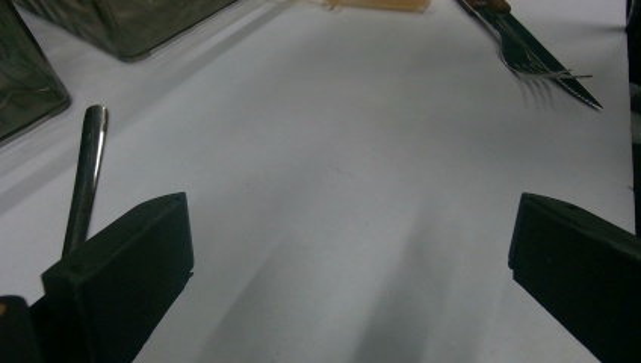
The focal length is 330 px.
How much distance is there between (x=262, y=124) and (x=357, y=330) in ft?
0.351

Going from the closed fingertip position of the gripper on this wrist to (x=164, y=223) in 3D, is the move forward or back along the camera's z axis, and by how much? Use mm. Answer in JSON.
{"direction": "back", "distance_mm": 38}

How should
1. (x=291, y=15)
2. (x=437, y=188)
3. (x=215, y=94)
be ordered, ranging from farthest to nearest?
(x=291, y=15)
(x=215, y=94)
(x=437, y=188)

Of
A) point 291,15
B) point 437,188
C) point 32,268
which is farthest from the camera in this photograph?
point 291,15

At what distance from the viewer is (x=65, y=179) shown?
14.0cm

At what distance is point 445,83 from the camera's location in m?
0.204

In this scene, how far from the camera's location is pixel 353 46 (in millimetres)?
218

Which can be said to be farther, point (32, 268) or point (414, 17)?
point (414, 17)

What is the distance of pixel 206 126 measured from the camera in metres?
0.165

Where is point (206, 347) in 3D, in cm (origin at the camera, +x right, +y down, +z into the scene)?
(-3.8, 5.5, 10.9)

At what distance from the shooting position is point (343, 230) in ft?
0.456

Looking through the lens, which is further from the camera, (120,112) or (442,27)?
(442,27)

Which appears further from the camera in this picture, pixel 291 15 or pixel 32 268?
pixel 291 15

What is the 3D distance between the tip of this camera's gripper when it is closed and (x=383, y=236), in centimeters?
3.5

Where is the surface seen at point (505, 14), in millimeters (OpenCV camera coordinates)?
(144, -130, 253)

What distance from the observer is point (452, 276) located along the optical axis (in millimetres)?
132

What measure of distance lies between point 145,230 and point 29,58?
128 mm

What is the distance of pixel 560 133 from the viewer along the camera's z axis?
0.188 m

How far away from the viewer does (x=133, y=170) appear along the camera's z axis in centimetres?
14.6

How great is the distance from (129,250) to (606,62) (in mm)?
317

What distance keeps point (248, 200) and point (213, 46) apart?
116mm

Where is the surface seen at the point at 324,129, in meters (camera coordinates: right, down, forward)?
(0.002, -0.027, 0.172)

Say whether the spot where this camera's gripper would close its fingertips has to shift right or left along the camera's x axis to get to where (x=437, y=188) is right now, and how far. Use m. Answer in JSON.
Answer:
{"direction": "right", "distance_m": 0.046}

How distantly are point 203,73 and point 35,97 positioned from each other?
0.254ft

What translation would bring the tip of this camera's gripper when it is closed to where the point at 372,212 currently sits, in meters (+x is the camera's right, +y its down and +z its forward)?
(0.013, 0.006, 0.032)

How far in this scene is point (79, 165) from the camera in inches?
5.69

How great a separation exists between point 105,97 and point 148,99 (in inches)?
0.86
